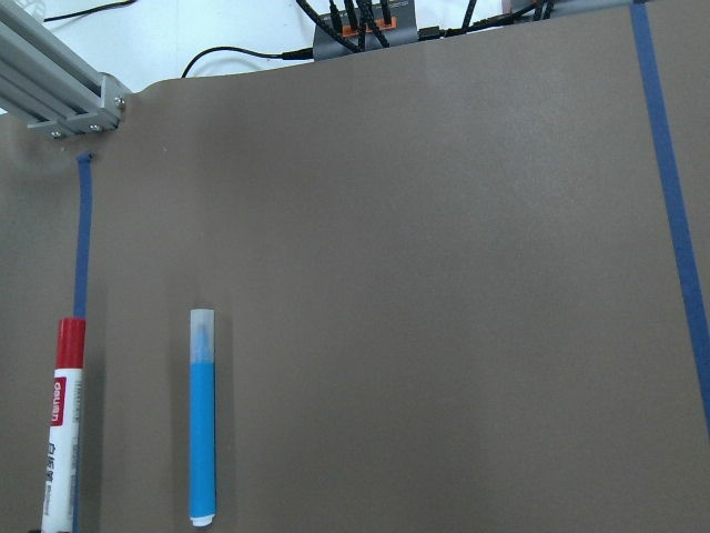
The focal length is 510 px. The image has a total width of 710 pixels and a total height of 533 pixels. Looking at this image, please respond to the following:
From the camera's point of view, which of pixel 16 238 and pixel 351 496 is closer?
pixel 351 496

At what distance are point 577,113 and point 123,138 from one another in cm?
32.7

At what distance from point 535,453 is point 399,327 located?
10.7 cm

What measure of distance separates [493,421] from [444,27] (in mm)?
360

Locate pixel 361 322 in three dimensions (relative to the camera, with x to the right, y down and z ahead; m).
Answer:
(0.004, 0.037, 0.331)

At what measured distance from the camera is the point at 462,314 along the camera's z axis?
0.319 metres

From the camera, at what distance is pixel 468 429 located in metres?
0.304

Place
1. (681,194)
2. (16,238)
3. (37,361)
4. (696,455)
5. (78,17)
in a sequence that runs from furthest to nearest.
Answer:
(78,17), (16,238), (37,361), (681,194), (696,455)

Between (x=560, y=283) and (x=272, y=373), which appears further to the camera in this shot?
(x=272, y=373)

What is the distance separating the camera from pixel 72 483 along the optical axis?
301 mm

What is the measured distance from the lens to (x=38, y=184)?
1.321ft

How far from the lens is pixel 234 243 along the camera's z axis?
360 mm

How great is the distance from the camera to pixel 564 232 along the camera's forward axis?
31.7 cm

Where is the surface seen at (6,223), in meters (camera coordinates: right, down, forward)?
(-0.275, -0.032, 0.402)

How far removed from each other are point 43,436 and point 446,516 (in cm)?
27.9

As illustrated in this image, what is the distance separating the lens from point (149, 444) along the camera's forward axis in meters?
0.341

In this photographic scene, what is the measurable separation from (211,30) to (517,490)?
1.658ft

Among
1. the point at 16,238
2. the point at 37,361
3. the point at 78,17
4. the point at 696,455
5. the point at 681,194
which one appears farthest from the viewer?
the point at 78,17

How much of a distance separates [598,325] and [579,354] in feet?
0.067

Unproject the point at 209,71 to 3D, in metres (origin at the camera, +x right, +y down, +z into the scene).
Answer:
(-0.149, -0.197, 0.522)

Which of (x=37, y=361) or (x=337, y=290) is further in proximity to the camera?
(x=37, y=361)

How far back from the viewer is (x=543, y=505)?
288 mm

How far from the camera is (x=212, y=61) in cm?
52.3
